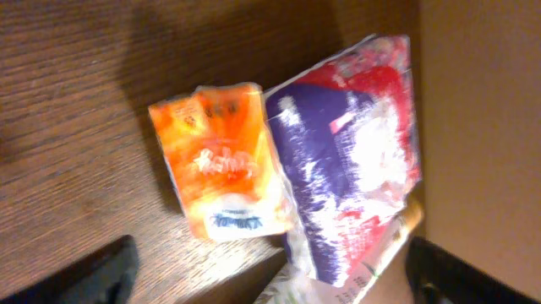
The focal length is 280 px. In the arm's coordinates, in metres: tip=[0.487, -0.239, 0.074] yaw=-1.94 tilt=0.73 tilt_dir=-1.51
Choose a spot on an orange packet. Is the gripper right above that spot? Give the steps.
Orange packet: at (215, 138)
Going straight down, the gripper lands at: (196, 206)
Gap right in the image ≈ 0.009 m
Gap up in the image ≈ 0.035 m
Image right, in the arm's axes = (cos(yaw), sin(yaw)) = (cos(-1.94), sin(-1.94)) = (-0.361, -0.933)
Image up, in the arm's axes = (-sin(yaw), cos(yaw)) = (0.933, -0.361)
Move = gap right × image right + gap up × image up = 0.009 × (-0.361, -0.933) + 0.035 × (0.933, -0.361) = (0.029, -0.021) m
Goal = tip + move = (0.487, -0.239) + (0.029, -0.021) = (0.516, -0.260) m
Length of the move = √(0.029² + (-0.021)²) = 0.036 m
Lined up (within 0.02 m)? 0.036 ≥ 0.02, so no
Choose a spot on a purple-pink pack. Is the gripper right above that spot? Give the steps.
Purple-pink pack: at (341, 113)
Going straight down, the gripper lands at: (196, 206)
Gap right in the image ≈ 0.069 m
Gap up in the image ≈ 0.047 m
Image right, in the arm's axes = (cos(yaw), sin(yaw)) = (cos(-1.94), sin(-1.94)) = (-0.361, -0.933)
Image up, in the arm's axes = (-sin(yaw), cos(yaw)) = (0.933, -0.361)
Move = gap right × image right + gap up × image up = 0.069 × (-0.361, -0.933) + 0.047 × (0.933, -0.361) = (0.019, -0.081) m
Goal = tip + move = (0.487, -0.239) + (0.019, -0.081) = (0.506, -0.320) m
Length of the move = √(0.019² + (-0.081)²) = 0.083 m
Lined up (within 0.02 m)? 0.083 ≥ 0.02, so no
